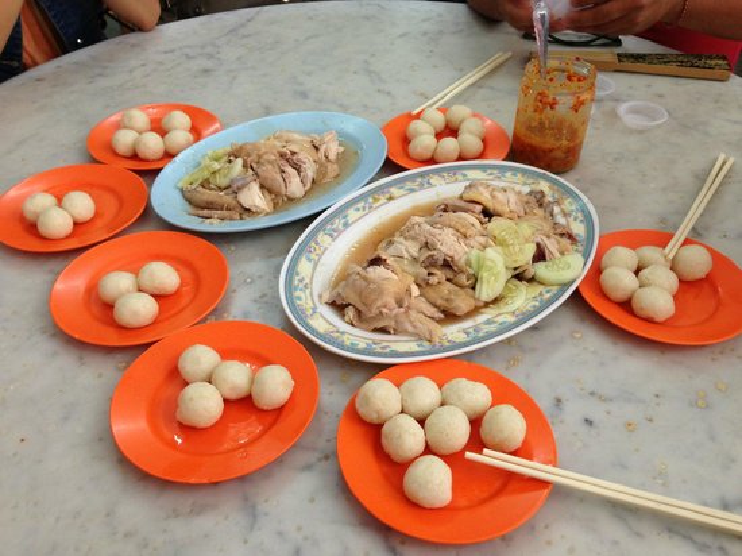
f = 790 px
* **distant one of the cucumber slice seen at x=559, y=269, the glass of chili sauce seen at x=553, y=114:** the glass of chili sauce
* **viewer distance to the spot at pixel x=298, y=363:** 716 mm
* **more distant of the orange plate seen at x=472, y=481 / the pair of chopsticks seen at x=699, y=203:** the pair of chopsticks
